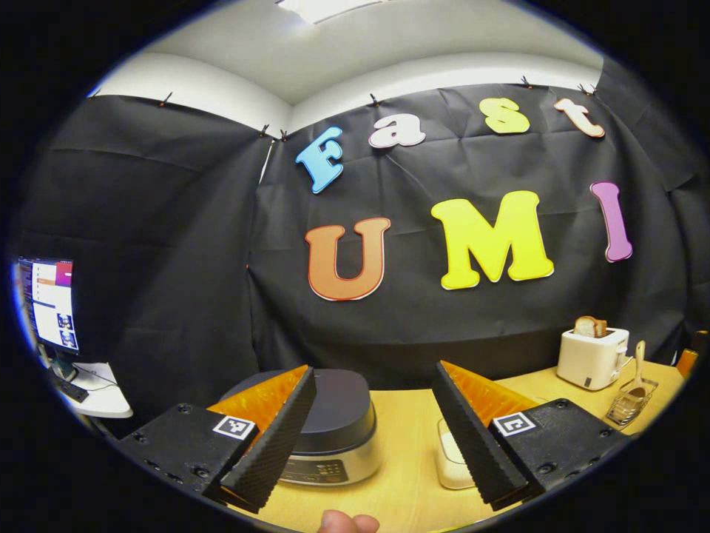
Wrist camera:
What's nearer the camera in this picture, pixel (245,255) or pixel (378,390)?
pixel (378,390)
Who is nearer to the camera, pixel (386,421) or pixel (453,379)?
pixel (453,379)
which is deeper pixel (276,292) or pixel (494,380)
pixel (276,292)
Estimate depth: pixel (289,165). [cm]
roughly 101.9 centimetres
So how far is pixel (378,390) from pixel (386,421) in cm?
roughly 22.1 centimetres
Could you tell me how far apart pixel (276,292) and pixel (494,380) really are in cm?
roughly 81.6 centimetres
